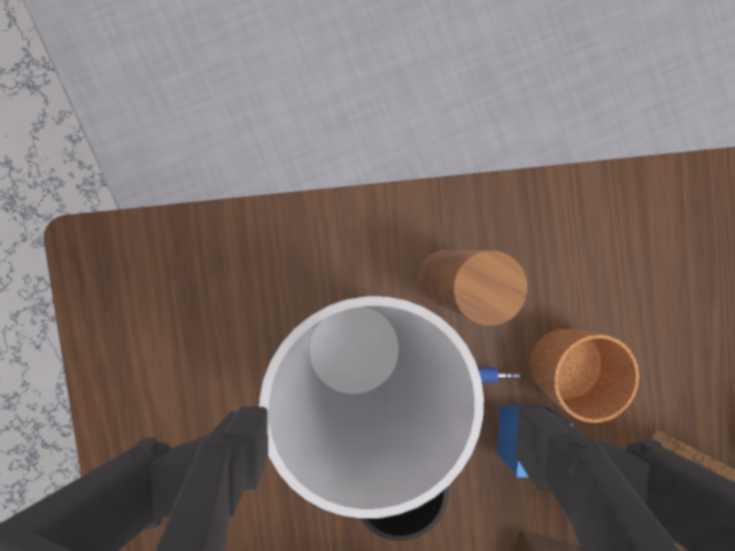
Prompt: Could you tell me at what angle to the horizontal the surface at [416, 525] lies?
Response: Roughly 89 deg.

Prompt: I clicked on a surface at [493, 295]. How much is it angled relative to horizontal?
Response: Roughly 0 deg.

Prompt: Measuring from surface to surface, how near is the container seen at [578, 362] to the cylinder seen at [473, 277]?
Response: Roughly 0.048 m.

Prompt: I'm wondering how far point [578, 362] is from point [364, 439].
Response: Roughly 0.136 m.

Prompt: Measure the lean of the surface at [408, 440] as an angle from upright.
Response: Roughly 7 deg.

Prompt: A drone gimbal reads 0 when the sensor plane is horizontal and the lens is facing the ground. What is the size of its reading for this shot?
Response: Roughly 6 deg.

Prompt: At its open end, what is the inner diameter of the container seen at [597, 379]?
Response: Roughly 0.042 m.

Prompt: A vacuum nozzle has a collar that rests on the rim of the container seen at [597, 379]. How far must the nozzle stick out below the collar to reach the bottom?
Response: Roughly 0.028 m.

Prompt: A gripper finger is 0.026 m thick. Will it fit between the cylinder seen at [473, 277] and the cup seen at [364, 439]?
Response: No.

